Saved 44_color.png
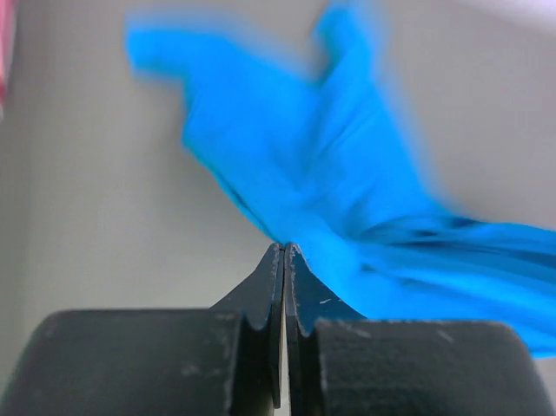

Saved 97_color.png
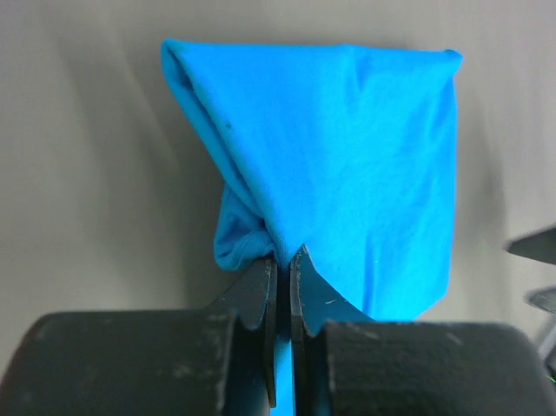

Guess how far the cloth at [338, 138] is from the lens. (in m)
0.192 m.
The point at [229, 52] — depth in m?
Maybe 0.150 m.
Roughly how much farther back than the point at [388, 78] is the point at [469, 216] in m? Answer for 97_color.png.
0.140 m behind.
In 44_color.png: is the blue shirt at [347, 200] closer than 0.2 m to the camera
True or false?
false
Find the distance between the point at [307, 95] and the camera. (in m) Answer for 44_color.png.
About 0.391 m from the camera.
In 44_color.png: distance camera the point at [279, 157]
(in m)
Looks like 0.370 m.
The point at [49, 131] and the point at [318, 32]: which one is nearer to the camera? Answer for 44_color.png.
The point at [49, 131], I think.
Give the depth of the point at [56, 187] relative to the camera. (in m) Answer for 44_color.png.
Maybe 0.334 m.
